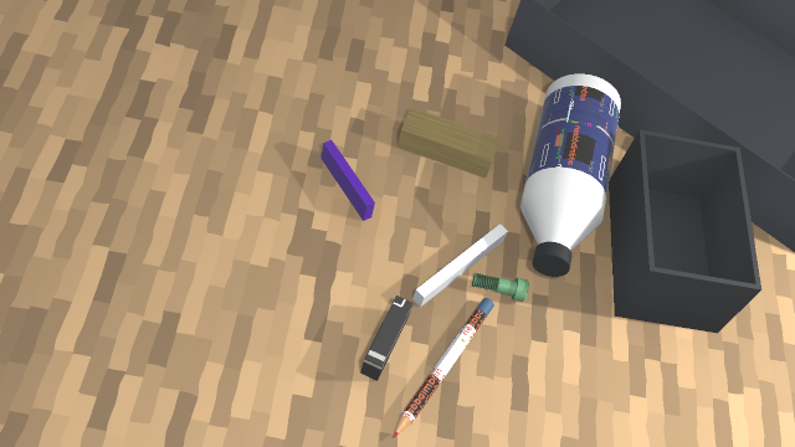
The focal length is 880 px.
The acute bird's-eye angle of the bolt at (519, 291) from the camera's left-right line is 9 degrees.
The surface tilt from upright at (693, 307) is 0 degrees.
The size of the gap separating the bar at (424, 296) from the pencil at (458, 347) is 1.1 in.
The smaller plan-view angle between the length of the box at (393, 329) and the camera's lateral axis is 67 degrees.
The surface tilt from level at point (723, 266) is 90 degrees.
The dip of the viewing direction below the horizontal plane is 55 degrees.
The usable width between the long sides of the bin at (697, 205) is 3.2 in.
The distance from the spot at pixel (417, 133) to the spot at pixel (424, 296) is 6.2 in.
